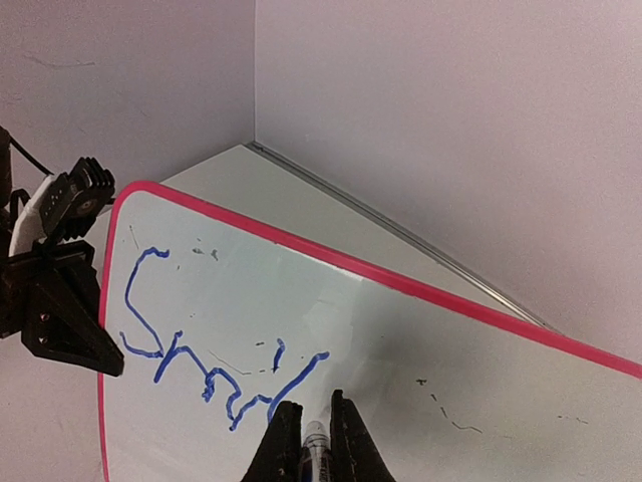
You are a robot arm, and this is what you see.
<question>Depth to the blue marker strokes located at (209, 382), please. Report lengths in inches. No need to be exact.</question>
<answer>Estimated at 7 in.</answer>
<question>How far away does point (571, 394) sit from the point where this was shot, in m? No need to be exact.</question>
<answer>Point (571, 394) sits about 0.12 m away.</answer>
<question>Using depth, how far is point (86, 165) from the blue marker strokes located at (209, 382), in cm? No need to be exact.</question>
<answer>14 cm or so.</answer>
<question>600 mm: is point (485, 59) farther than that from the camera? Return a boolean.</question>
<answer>False</answer>
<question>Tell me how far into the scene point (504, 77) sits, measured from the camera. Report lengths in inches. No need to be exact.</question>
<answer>14 in.</answer>
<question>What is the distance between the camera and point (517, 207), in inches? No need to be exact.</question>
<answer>Roughly 17 in.</answer>
